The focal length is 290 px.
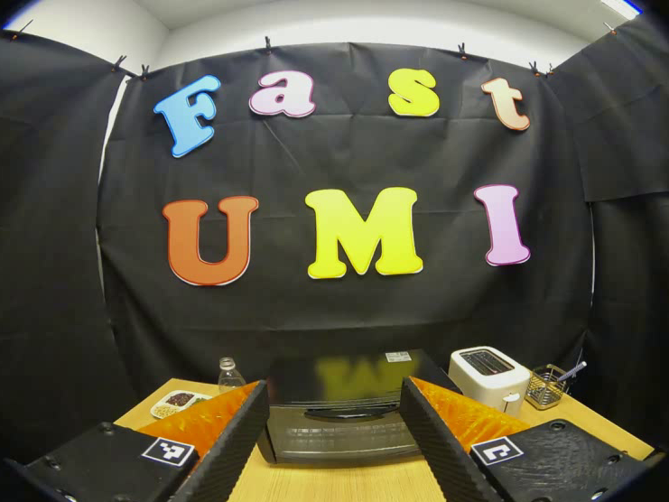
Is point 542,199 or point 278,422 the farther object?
point 542,199

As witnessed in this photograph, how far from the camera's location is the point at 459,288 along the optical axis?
778 mm

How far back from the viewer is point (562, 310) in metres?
0.725

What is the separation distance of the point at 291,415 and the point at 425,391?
32.0 centimetres

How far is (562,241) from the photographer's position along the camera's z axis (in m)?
0.737

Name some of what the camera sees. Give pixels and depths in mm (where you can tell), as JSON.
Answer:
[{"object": "black electric oven", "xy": [342, 420], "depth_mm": 334}, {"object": "clear bottle", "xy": [228, 372]}]

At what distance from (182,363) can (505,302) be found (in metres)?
1.042

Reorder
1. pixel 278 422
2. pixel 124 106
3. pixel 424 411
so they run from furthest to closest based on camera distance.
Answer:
1. pixel 124 106
2. pixel 278 422
3. pixel 424 411

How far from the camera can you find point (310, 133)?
841mm

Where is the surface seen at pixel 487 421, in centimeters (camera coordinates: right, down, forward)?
(6.0, 7.5, 8.2)

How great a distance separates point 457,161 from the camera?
0.818m

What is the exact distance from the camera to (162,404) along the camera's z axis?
0.516m

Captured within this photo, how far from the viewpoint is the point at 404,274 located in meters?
0.803

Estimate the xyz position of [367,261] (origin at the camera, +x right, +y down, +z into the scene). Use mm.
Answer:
(92, 33, 808)

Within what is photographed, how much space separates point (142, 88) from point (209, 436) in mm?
1310

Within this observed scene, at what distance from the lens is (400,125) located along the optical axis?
849mm

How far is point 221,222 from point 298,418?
0.656 meters
